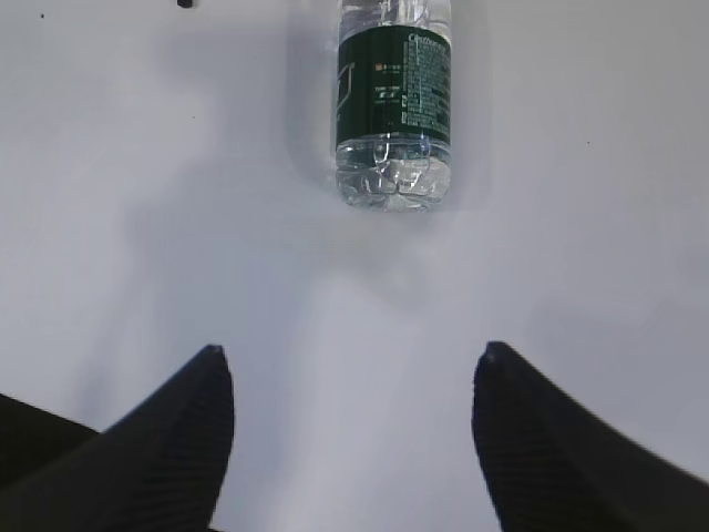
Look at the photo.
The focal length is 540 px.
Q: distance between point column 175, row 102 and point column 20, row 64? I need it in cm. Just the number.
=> 8
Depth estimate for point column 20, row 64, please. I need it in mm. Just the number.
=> 298
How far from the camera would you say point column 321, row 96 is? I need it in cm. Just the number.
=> 32
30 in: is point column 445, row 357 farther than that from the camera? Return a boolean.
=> False
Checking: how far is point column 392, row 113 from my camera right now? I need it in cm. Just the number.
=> 26
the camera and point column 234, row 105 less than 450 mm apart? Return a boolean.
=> True
